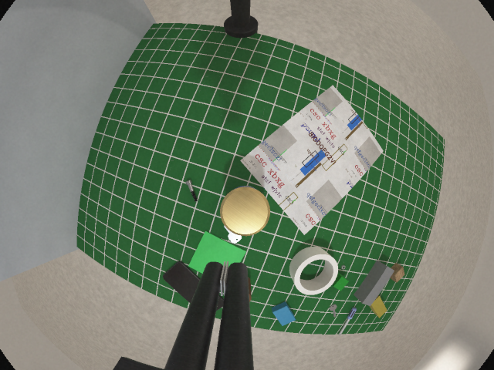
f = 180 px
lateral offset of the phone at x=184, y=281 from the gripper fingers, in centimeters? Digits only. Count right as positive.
-12.3
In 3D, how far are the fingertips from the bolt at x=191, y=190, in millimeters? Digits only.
275
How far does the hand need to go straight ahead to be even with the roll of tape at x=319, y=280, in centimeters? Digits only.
24.0
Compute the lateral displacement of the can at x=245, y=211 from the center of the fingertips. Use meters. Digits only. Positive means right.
+0.014
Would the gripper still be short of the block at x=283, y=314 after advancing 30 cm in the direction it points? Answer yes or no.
no
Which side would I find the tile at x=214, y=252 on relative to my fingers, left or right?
left
